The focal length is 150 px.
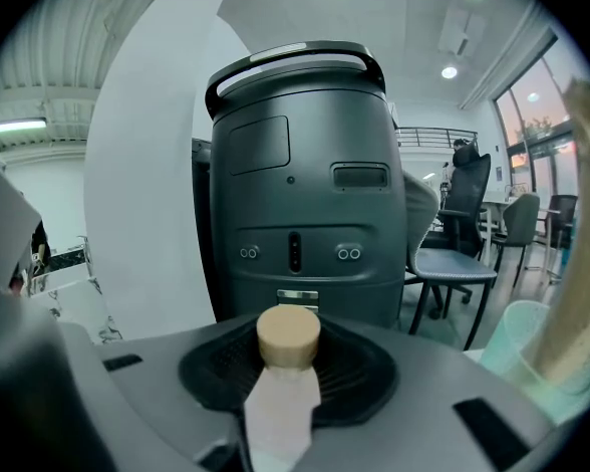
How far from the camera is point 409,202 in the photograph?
41.5 cm

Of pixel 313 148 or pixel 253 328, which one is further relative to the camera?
pixel 313 148

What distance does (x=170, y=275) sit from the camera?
26.8 centimetres

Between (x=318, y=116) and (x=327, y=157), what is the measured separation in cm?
9.6

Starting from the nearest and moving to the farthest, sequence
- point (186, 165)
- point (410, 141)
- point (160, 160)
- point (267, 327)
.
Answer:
point (267, 327)
point (160, 160)
point (186, 165)
point (410, 141)

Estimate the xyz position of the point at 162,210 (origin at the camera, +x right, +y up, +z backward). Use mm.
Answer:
(-279, 55, -253)

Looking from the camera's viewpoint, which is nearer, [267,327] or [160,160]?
[267,327]

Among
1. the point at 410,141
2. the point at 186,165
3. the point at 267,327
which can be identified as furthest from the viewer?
the point at 410,141

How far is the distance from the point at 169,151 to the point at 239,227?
245mm

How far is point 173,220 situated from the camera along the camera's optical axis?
0.911 ft

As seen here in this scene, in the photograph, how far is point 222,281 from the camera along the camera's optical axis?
1.322 ft

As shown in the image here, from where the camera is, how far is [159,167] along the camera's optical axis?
9.32 inches

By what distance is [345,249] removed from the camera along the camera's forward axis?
0.306 metres

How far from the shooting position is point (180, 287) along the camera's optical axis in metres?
0.288

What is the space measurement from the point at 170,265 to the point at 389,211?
490mm

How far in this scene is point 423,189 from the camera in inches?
14.73

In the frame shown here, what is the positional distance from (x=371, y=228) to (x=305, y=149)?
212 mm

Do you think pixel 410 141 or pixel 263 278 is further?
pixel 410 141

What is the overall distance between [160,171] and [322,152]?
345 mm

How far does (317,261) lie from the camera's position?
318 millimetres

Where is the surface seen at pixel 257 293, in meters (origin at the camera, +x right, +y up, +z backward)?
(-0.094, -0.146, -0.360)

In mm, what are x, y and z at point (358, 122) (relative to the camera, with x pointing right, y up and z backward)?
(138, 243, -268)

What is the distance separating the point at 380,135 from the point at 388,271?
0.303m
